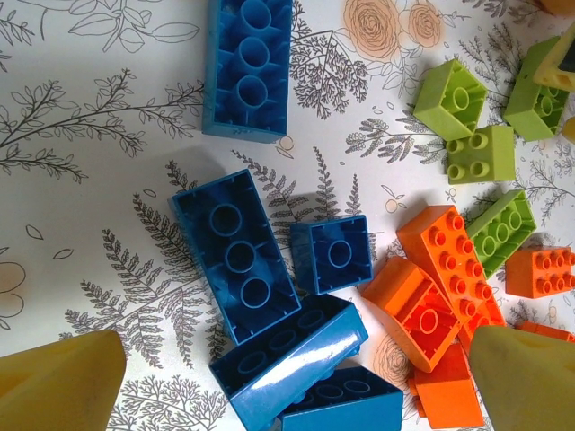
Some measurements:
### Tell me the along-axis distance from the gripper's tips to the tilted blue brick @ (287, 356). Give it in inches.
1.2 in

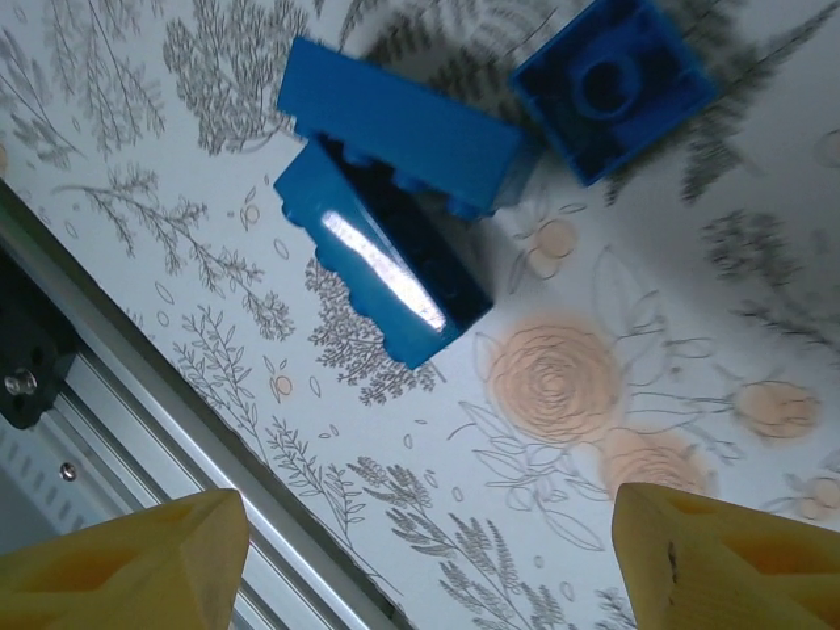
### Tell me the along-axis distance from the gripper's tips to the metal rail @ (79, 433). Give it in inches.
5.4 in

